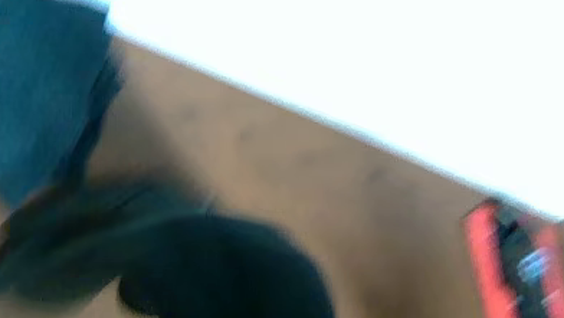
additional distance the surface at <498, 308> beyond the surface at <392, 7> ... 22 cm
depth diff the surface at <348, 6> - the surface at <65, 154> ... 14 cm
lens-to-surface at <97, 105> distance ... 50 cm
